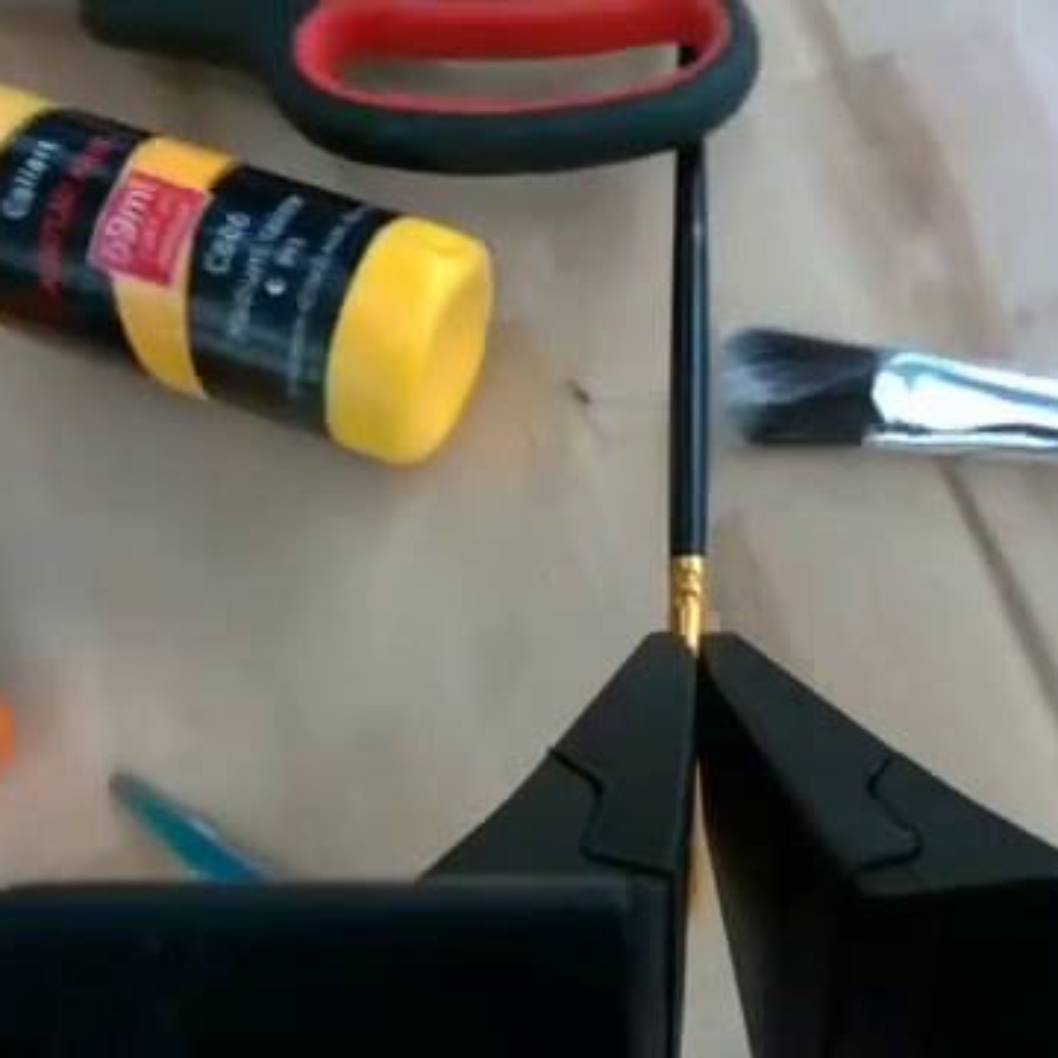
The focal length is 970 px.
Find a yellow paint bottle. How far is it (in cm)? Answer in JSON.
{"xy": [289, 298], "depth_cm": 12.2}
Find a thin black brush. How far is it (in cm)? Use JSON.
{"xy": [818, 392], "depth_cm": 14.6}
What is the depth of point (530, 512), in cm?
14.9
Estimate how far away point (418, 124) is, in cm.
13.0
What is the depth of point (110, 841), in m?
0.141
